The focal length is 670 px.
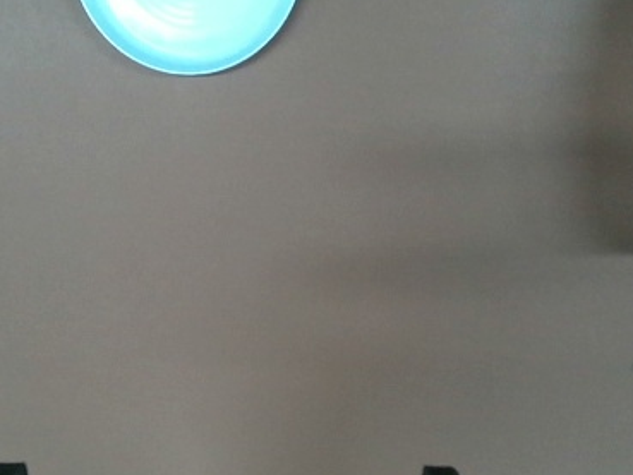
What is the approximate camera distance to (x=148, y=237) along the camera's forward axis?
591 mm

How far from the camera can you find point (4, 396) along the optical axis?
618 millimetres

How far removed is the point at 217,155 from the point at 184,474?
0.320 meters

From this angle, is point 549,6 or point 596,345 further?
point 596,345

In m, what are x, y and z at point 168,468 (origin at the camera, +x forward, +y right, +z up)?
(0.648, -0.147, -0.231)

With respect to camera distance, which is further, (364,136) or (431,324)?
(431,324)

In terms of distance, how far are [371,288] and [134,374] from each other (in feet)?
0.783

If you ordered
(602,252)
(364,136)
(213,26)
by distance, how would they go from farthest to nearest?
(602,252) → (364,136) → (213,26)

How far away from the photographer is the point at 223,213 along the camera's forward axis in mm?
591

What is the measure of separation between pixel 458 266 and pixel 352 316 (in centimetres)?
10.7

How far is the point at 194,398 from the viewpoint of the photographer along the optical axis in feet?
2.073

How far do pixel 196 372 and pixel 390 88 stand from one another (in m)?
0.315

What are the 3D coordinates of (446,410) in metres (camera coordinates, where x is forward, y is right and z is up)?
(0.653, 0.126, -0.169)

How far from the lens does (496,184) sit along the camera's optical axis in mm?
603

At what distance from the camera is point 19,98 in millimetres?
555

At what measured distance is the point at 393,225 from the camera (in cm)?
60.5

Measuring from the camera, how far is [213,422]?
639 millimetres

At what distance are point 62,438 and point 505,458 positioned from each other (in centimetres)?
43.9

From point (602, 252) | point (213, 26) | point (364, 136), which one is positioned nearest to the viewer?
point (213, 26)

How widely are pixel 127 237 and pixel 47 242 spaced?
7.4cm

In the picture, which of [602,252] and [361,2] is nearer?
[361,2]

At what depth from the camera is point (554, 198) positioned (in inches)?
24.00

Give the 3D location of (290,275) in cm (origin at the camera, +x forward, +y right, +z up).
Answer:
(60.9, -2.4, -3.5)
